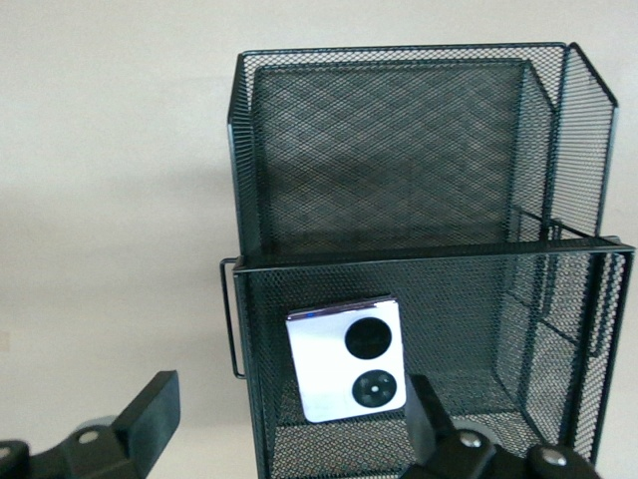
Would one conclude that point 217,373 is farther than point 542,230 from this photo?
Yes

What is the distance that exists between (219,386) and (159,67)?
327 mm

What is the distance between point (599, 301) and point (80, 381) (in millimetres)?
492

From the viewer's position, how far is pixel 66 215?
0.368 metres

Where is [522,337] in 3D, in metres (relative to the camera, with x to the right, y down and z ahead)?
(0.192, 0.092, 0.365)

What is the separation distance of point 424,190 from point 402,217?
33 mm

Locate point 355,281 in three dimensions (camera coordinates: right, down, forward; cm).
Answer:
(2.3, 2.7, 25.8)

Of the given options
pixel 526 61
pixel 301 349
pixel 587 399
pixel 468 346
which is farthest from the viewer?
pixel 468 346

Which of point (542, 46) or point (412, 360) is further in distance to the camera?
point (412, 360)

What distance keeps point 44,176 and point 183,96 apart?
15.3 centimetres

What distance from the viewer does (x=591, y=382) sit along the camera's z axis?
0.277 meters

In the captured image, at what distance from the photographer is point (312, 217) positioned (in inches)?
14.83

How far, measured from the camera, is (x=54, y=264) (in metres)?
0.380

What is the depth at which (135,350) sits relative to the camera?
408 mm

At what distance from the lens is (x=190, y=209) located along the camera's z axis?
1.219 feet

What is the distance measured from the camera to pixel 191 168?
0.361 meters

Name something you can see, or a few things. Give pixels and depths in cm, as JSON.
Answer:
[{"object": "lilac-white phone", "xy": [348, 360], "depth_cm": 26.0}]

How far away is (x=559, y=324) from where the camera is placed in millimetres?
307
